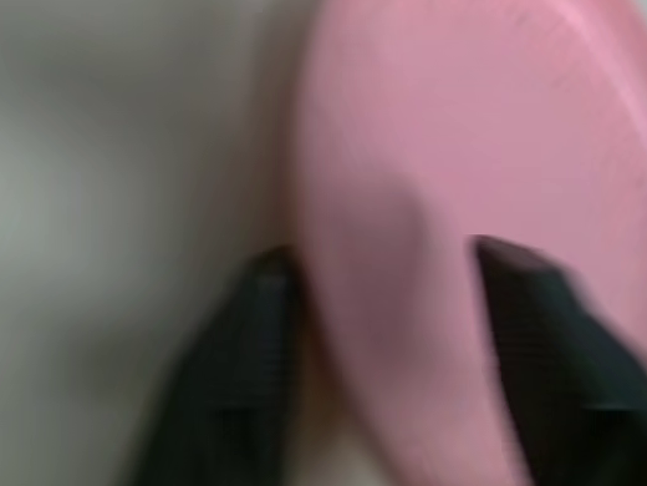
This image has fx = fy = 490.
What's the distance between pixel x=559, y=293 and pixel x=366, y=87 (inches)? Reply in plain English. A straight line from pixel x=559, y=293 to pixel x=366, y=87 would be 2.8 in long.
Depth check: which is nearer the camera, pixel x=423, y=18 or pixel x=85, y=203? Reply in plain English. In this photo, of pixel x=423, y=18 and pixel x=85, y=203, the one closer to the camera is pixel x=85, y=203.
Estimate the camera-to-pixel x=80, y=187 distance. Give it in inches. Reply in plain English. From the viewpoint of this photo, pixel x=80, y=187 is 3.4 in away.
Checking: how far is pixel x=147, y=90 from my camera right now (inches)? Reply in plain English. Pixel x=147, y=90 is at a depth of 3.8 in.
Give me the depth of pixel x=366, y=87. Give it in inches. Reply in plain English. In camera coordinates, pixel x=366, y=87 has a depth of 4.8 in.
